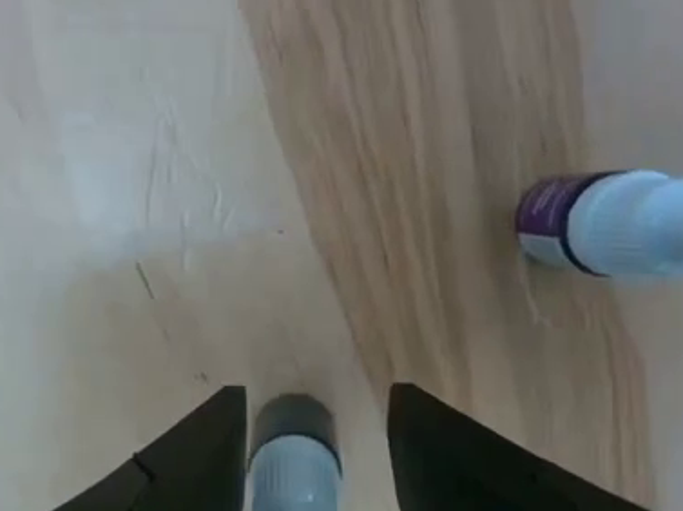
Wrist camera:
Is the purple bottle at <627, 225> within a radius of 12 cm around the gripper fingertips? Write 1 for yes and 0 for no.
1
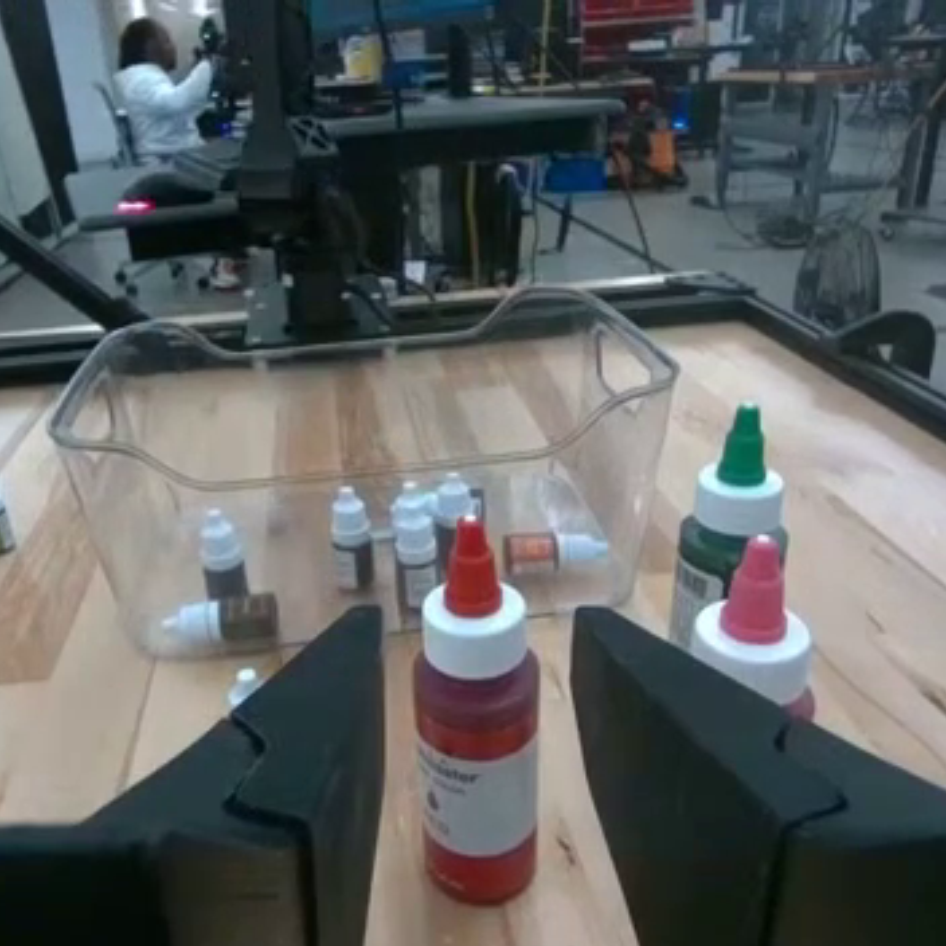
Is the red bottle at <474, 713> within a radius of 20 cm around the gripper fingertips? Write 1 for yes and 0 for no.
1
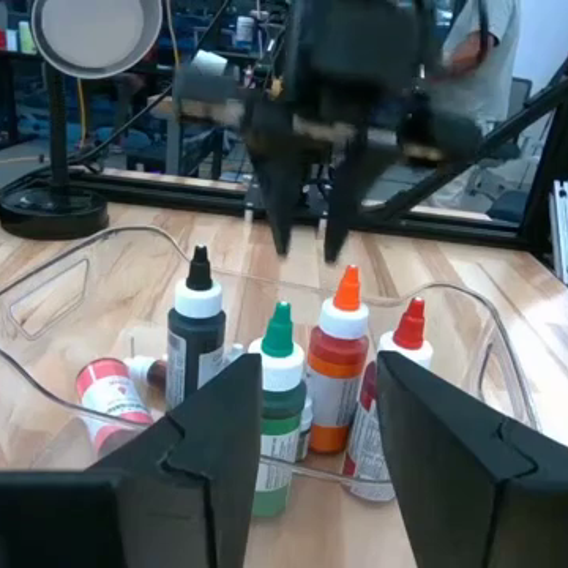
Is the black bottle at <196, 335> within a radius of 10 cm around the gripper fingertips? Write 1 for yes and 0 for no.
0
